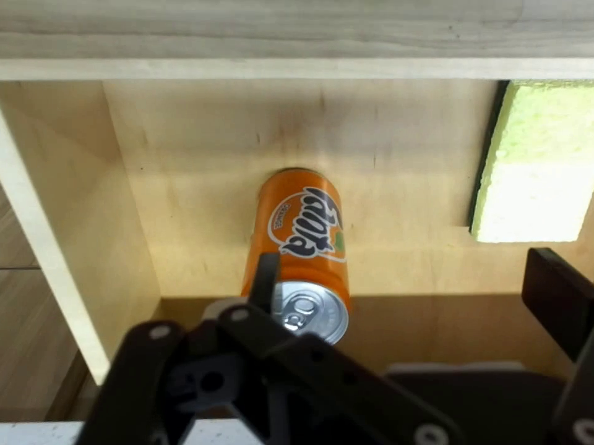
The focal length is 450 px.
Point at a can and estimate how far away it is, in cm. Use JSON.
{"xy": [299, 227], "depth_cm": 24.0}
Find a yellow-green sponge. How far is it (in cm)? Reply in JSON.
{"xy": [560, 122], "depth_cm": 25.5}
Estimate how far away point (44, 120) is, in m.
0.203
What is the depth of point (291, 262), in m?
0.219
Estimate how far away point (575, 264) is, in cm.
34.5
